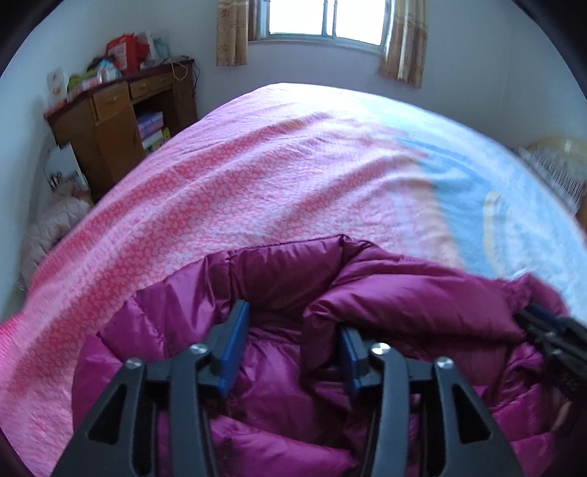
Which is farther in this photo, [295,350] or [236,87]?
[236,87]

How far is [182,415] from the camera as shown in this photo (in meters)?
0.044

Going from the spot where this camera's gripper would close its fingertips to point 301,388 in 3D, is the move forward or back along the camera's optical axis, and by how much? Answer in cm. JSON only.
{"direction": "back", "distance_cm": 3.8}

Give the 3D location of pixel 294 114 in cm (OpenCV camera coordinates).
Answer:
(1.8, -26.5, 38.4)

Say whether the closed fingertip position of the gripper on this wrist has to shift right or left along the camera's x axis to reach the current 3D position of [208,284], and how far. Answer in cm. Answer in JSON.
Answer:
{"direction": "left", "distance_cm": 4.3}

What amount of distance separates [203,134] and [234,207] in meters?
0.216

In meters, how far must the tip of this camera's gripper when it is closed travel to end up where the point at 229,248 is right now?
0.055

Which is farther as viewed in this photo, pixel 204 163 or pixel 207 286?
pixel 204 163

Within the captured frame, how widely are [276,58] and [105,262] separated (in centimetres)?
184.5

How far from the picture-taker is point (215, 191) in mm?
183

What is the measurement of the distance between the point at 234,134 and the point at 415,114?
674 millimetres

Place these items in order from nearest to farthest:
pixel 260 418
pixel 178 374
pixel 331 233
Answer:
pixel 178 374, pixel 260 418, pixel 331 233

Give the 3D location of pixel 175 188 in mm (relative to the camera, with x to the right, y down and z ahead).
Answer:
(-105, -57, 189)

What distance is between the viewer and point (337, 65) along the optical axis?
1245mm

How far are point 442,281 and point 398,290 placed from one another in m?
0.028

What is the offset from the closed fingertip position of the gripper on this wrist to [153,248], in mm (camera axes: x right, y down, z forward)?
(-94, -34, 9)

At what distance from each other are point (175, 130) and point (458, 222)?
1805 mm

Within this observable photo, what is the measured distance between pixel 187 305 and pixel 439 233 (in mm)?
214

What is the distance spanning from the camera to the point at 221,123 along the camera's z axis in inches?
13.52

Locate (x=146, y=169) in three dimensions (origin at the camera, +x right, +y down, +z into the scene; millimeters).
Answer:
(-180, -102, 236)

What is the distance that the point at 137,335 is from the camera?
0.087 m

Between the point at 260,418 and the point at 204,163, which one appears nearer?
the point at 260,418

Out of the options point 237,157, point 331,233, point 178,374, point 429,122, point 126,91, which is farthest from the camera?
point 126,91

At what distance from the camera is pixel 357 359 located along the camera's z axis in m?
0.070

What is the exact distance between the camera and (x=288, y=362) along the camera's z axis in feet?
0.343

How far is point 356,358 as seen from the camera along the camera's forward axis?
0.071 m

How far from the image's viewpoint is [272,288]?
120mm
